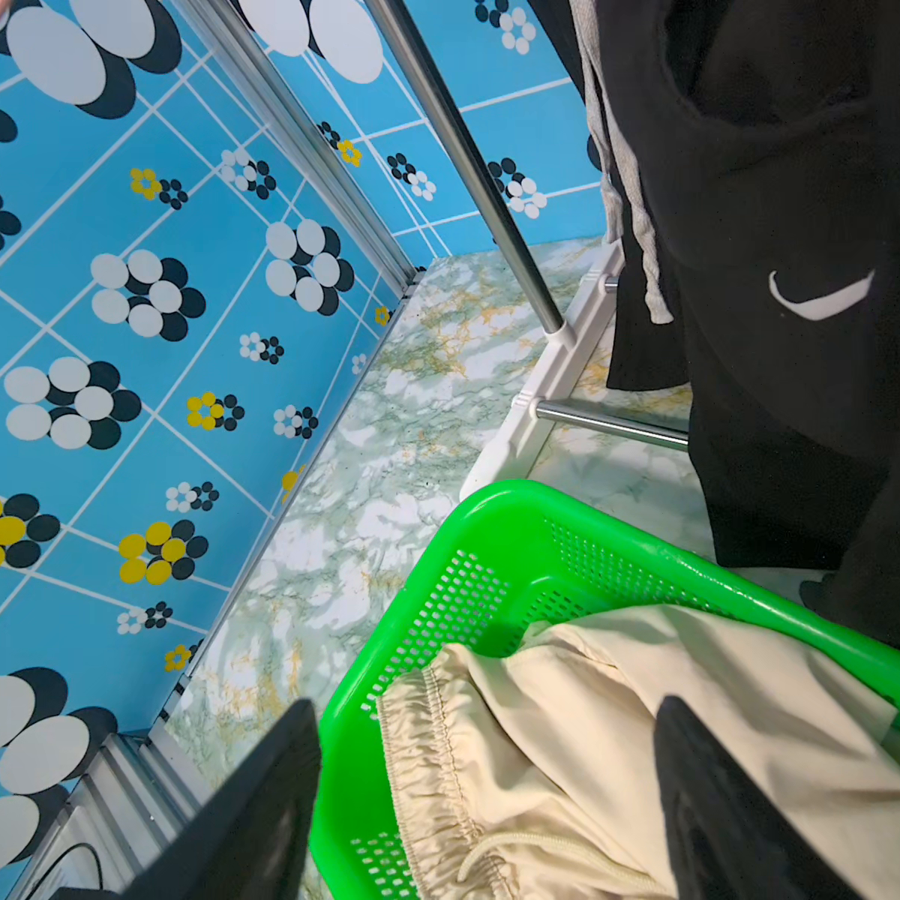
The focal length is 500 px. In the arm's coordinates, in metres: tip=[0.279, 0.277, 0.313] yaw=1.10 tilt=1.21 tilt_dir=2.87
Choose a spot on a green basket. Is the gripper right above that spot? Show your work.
Green basket: at (526, 557)
Where the gripper would land: (705, 841)
Gap right in the image ≈ -0.087 m
Gap up in the image ≈ 0.178 m
Image right, in the arm's axes = (cos(yaw), sin(yaw)) = (cos(1.10), sin(1.10)) = (0.454, 0.891)
Image up, in the arm's axes = (-sin(yaw), cos(yaw)) = (-0.891, 0.454)
Move = gap right × image right + gap up × image up = -0.087 × (0.454, 0.891) + 0.178 × (-0.891, 0.454) = (-0.198, 0.003) m
Goal = tip + move = (0.279, 0.277) + (-0.198, 0.003) = (0.081, 0.280) m
Distance to move = √((-0.198)² + 0.003²) = 0.198 m
Lined up (within 0.02 m)? 0.198 ≥ 0.02, so no
